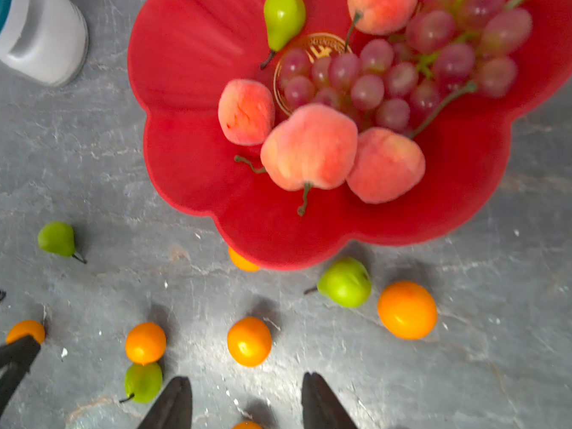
Operator: Should the end effector go left or right so it's aligned with the small pear at (283,13)? Return JSON.
Robot: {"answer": "right"}
Operator: Would the gripper have to move left or right to meet the fruit bowl at (182,171)? Return JSON.
Robot: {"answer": "left"}
Operator: To have my jaws aim straight at the fruit bowl at (182,171), which way in my camera view: up or down? Return JSON.
Robot: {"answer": "up"}
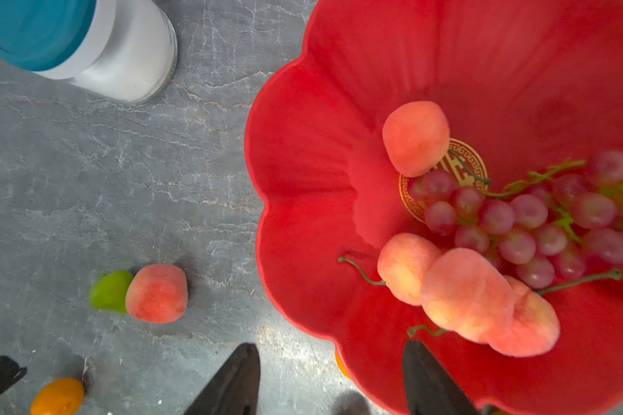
Operator: Should the end effector go left or right so it's aligned with the red scalloped fruit bowl at (499,38)? Return JSON.
Robot: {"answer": "right"}
Operator: To have my jaws aim straight at the red scalloped fruit bowl at (499,38), which way in my camera view: up or down? Return JSON.
Robot: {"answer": "up"}
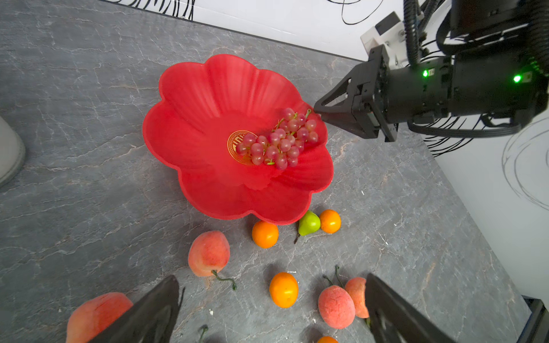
Operator: Should the end effector go left or right so it's aligned with the orange at (283,289)? Return JSON.
Robot: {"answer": "right"}
Operator: To have my jaws aim straight at the red flower-shaped fruit bowl at (208,104), which way in my camera view: up or down? Return JSON.
Robot: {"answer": "up"}
